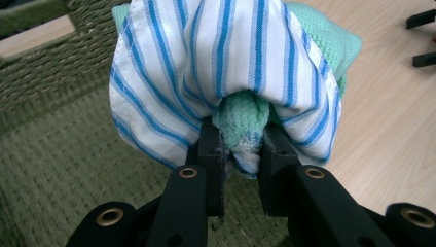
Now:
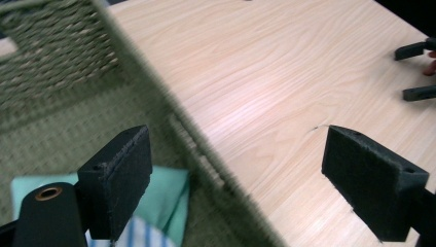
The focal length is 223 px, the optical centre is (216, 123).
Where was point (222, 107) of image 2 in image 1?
hidden
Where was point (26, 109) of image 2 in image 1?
[78, 84]
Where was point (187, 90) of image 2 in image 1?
hidden
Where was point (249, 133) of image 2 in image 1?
hidden
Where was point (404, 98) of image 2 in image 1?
[414, 64]
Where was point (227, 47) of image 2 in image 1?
hidden
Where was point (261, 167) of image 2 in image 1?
hidden
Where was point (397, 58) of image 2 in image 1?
[408, 26]
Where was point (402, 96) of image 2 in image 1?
[412, 62]
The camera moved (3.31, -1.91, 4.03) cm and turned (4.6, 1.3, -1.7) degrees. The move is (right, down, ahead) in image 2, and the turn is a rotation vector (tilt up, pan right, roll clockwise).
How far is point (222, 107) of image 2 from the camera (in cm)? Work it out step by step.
In image 1: hidden, so can't triangulate
Depth ≈ 31.1 cm
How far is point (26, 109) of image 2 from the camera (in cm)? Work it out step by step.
In image 1: (78, 84)
Lens distortion: small
Without the rotation = (78, 84) rotated by (-4.6, -1.3, 1.7) degrees = (74, 98)
Parallax in x = 74 − 26 = 48 px
Pixels from centre = 74 − 216 = -142 px
Depth = (focal length × move right − pixels from centre × move ahead) / parallax = (223 × 3.31 − (-142) × 4.03) / 48 = (738.13 − (-572.26)) / 48 = 1310.39 / 48 = 27.3 cm
